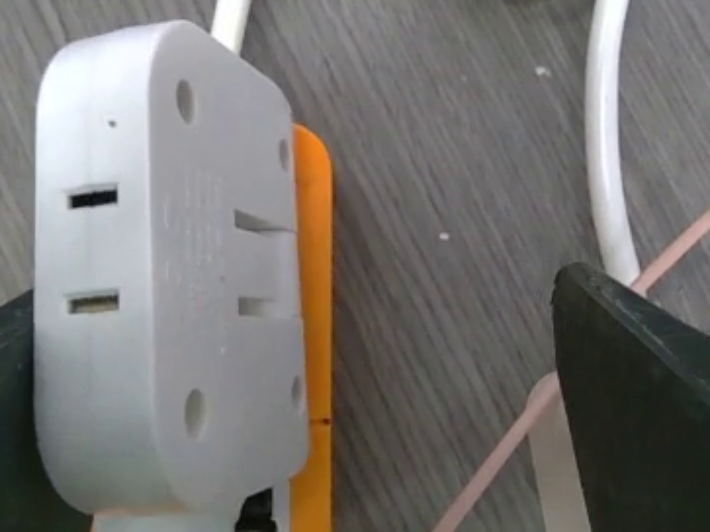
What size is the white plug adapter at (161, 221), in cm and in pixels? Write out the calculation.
True size: about 6.0 cm
Edges: (152, 27), (175, 509)
Size in pixels = sqrt((175 - 152)^2 + (509 - 27)^2) = 483 px
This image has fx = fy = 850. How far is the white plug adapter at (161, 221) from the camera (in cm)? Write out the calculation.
Depth = focal length * true size / size in pixels = 850 * 6.0 / 483 = 10.6 cm
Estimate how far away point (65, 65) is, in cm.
10.8
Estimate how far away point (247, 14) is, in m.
0.191
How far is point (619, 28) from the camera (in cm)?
18.3
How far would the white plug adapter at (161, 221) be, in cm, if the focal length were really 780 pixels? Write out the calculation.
Depth = focal length * true size / size in pixels = 780 * 6.0 / 483 = 9.7 cm
